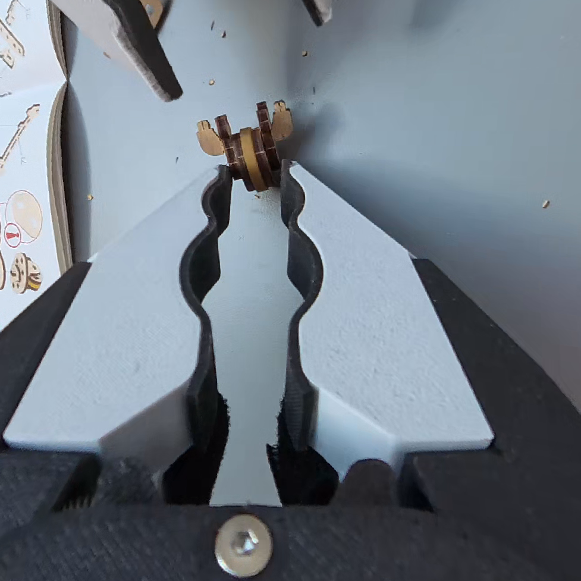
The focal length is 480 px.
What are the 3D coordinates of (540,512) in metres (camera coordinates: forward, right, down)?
(0.064, 0.029, 0.025)

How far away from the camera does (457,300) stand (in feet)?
0.293

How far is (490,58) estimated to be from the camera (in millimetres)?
125

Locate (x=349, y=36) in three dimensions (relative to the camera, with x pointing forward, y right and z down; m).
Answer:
(0.138, 0.018, -0.080)

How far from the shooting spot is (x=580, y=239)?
0.126 m

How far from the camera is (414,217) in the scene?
0.141m

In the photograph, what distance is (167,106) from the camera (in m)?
0.168

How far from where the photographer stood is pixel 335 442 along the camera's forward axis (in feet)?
0.247

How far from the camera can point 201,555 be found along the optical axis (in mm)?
54

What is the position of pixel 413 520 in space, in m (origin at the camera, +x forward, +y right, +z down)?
(0.058, 0.013, 0.024)

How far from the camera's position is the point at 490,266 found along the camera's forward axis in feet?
0.444

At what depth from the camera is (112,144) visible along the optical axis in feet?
0.593
